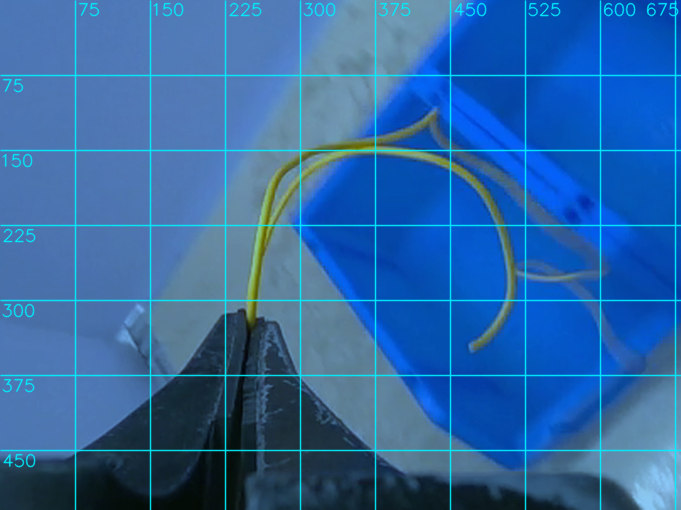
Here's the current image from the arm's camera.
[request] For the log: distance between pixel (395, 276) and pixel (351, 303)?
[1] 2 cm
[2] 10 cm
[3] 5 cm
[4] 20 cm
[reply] 2
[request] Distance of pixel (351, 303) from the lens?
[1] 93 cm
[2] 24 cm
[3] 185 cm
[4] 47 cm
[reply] 4
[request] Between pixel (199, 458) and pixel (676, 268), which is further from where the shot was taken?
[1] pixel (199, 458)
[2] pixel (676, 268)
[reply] 2
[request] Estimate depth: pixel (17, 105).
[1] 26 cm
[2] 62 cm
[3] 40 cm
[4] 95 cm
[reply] 2
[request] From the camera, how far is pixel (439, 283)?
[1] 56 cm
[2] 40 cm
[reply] 1
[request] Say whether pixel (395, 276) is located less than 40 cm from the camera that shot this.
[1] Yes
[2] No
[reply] 2
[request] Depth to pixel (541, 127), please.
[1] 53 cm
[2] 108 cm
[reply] 1
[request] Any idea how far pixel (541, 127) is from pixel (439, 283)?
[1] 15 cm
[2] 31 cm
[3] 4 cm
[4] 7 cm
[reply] 1
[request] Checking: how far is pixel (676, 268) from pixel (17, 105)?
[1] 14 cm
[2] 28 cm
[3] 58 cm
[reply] 3
